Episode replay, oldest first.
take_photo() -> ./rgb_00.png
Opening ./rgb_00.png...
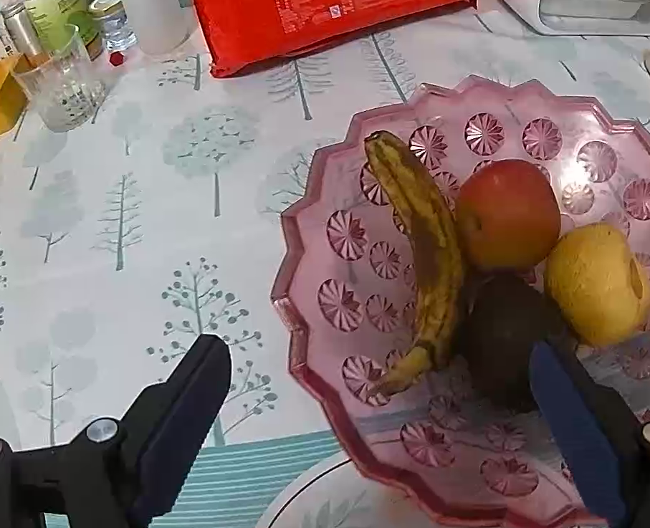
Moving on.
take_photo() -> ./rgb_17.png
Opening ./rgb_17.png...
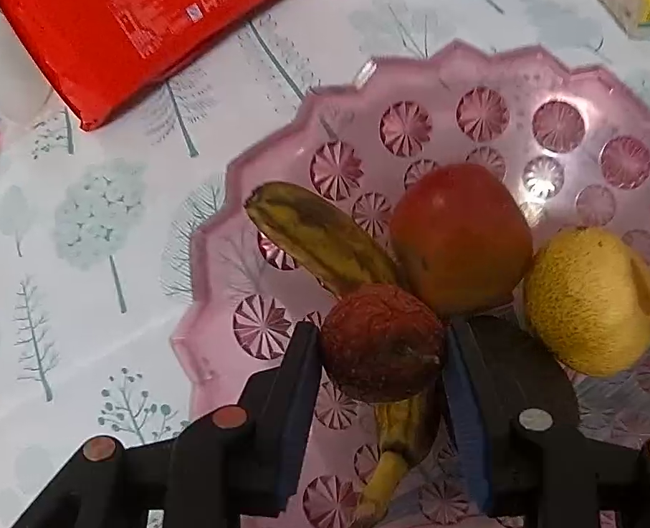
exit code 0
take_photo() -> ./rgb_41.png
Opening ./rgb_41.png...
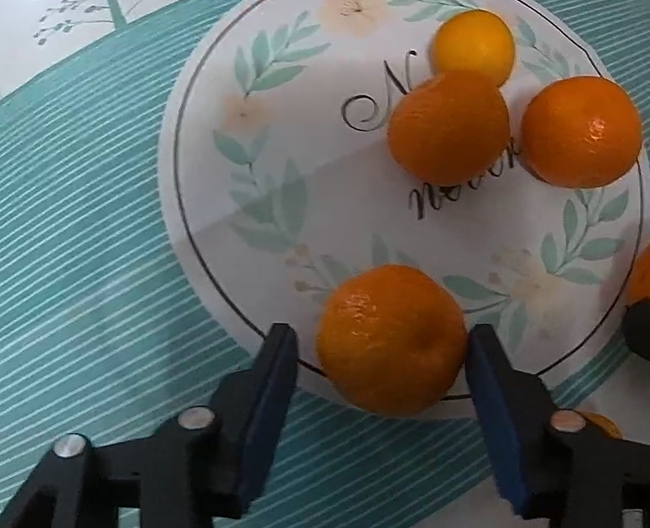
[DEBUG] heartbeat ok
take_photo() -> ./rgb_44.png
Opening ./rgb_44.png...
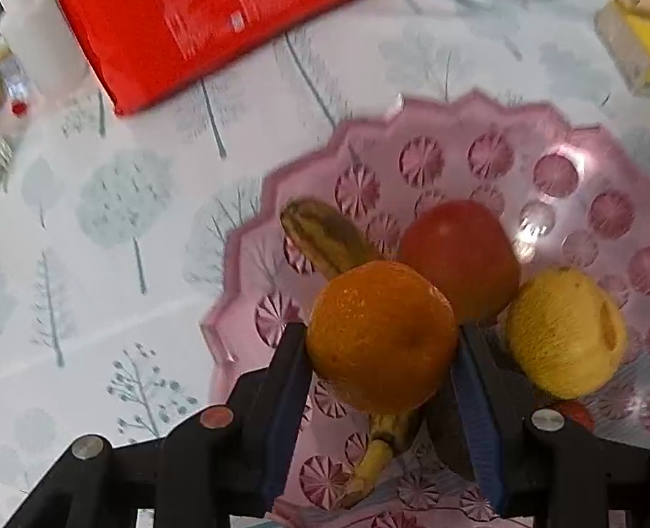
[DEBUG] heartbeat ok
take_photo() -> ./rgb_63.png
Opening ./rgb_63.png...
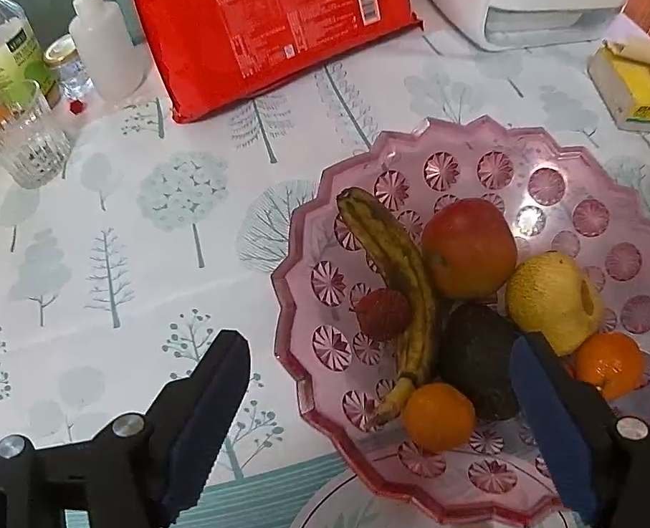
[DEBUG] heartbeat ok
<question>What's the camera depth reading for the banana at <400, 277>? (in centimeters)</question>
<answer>27.7</answer>
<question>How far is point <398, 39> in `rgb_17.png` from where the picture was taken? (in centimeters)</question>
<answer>30.0</answer>
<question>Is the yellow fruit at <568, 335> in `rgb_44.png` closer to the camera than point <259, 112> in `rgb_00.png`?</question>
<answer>yes</answer>
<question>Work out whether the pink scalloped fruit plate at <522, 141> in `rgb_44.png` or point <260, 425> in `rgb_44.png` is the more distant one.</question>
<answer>pink scalloped fruit plate at <522, 141> in `rgb_44.png`</answer>
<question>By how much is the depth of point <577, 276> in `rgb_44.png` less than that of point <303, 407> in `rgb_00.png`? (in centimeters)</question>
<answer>6.0</answer>
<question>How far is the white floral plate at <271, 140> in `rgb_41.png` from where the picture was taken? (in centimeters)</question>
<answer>15.3</answer>
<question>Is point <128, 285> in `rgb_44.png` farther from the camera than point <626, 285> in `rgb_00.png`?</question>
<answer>yes</answer>
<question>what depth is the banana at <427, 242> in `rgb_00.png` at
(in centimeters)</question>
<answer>24.3</answer>
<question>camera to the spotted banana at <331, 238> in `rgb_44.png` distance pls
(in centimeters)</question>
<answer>20.8</answer>
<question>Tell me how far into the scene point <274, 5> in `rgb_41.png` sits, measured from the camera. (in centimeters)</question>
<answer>16.8</answer>
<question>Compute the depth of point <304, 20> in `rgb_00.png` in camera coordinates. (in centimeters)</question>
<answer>35.5</answer>
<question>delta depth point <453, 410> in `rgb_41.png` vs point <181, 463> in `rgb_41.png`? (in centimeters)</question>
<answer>6.3</answer>
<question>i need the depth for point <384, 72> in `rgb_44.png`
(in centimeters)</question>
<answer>33.5</answer>
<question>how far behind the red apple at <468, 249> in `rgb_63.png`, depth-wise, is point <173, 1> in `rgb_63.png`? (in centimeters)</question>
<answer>4.3</answer>
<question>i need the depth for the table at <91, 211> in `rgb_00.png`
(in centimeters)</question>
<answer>33.2</answer>
